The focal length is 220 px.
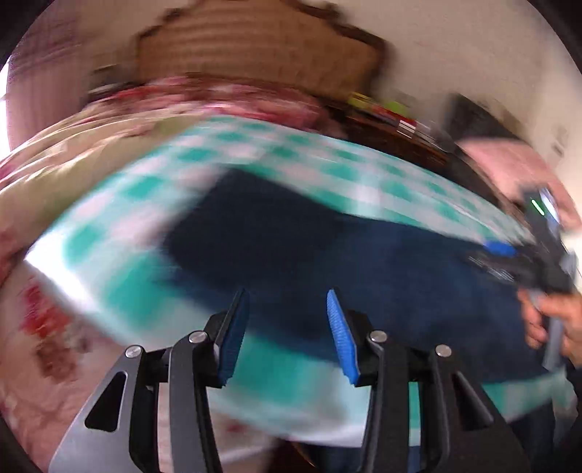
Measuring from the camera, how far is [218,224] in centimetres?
22.1

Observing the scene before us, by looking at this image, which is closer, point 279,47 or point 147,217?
point 147,217

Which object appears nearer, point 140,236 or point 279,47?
point 140,236

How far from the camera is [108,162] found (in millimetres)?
337

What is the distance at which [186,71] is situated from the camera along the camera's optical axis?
48.62 inches

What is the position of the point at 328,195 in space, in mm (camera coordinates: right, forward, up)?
(55, 317, 64)

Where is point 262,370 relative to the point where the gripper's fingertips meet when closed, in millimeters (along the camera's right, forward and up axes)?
(-18, 1, -54)

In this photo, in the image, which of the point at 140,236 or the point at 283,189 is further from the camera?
the point at 283,189

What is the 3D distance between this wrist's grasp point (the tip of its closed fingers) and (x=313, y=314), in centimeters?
4.9

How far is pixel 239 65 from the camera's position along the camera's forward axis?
1184 millimetres

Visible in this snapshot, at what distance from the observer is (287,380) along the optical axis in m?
0.130

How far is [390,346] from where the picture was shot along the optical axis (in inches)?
2.64

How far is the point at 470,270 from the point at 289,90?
122.2 cm

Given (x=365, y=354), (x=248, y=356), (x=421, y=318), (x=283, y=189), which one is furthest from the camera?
(x=283, y=189)

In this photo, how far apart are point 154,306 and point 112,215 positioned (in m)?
0.140

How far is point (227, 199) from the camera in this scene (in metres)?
0.255

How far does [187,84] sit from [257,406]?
145.9cm

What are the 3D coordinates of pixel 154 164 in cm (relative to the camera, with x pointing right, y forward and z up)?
(-21.5, 29.5, 11.9)

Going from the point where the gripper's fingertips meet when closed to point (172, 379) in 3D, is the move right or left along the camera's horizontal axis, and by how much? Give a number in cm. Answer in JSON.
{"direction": "left", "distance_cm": 3.5}

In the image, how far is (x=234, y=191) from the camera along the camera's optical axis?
26.8 cm

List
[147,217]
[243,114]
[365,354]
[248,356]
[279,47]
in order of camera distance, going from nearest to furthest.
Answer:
[365,354] → [248,356] → [147,217] → [243,114] → [279,47]

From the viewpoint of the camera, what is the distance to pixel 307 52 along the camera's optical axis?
3.450ft

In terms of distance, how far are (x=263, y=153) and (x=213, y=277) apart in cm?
27.2

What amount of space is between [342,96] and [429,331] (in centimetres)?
144.7

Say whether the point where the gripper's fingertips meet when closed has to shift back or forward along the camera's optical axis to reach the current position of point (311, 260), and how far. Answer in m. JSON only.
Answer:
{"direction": "forward", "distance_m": 0.078}

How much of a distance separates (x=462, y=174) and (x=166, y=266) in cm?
113.3

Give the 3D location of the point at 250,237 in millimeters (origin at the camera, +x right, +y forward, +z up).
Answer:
(-38, 217, 3)
